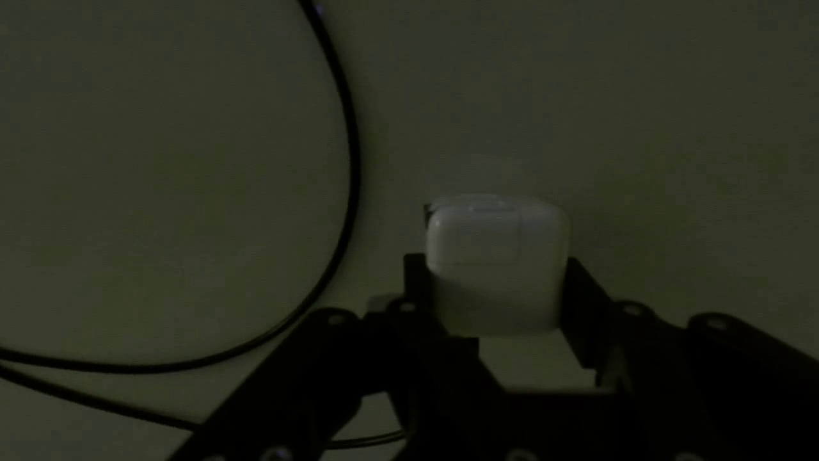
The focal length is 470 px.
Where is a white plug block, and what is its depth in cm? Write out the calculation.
Pixel: (496, 235)
Endpoints: (427, 265), (565, 265)
Apparent size = 565 - 427 = 138 px
True size ≈ 4.4 cm
Depth = focal length × true size / apparent size = 470 × 4.4 / 138 = 15.0 cm
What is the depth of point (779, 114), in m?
0.179
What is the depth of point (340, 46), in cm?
15.9
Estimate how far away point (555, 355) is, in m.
0.222
